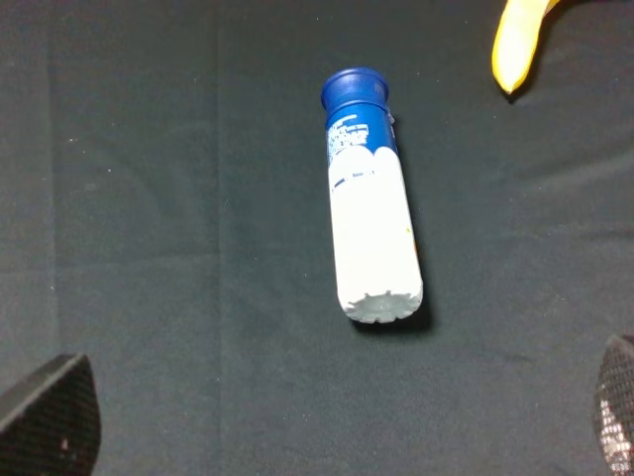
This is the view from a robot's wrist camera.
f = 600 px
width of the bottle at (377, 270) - 0.048 m
